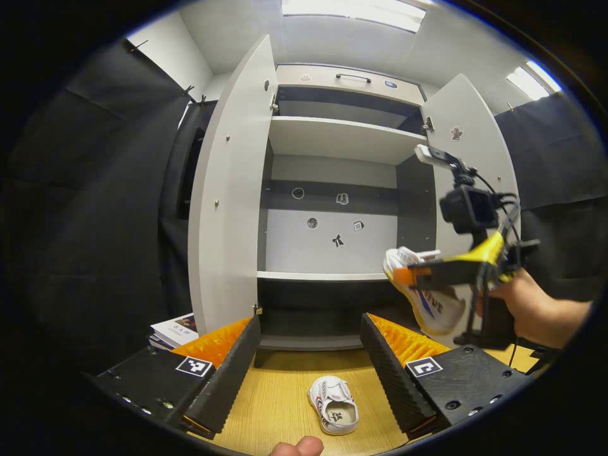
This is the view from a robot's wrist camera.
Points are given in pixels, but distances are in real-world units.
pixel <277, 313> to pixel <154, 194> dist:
79.6 cm
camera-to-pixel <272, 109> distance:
45.4 cm
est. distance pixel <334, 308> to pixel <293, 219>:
37.3 cm
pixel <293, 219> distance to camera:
69.4 cm
